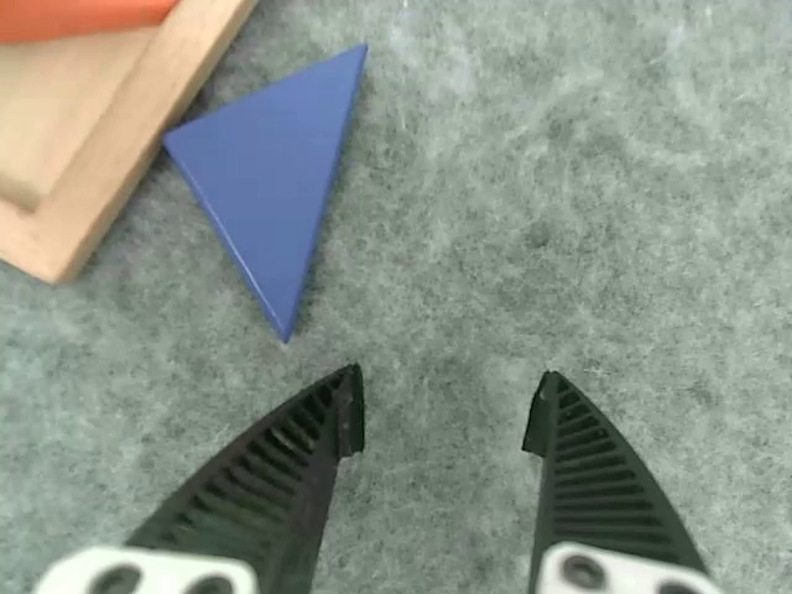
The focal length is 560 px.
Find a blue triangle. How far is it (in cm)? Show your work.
Position in the image: (256, 160)
Opposite edges: (169, 151), (328, 194)
Size in pixels = √((328 - 169)² + (194 - 151)²) = 165 px
Physical size ≈ 3.2 cm
Distance from the camera = focal length · physical size / size in pixels = 560 · 3.2 / 165 = 10.9 cm
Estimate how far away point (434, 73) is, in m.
0.13
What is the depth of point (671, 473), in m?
0.15
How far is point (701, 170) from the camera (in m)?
0.15
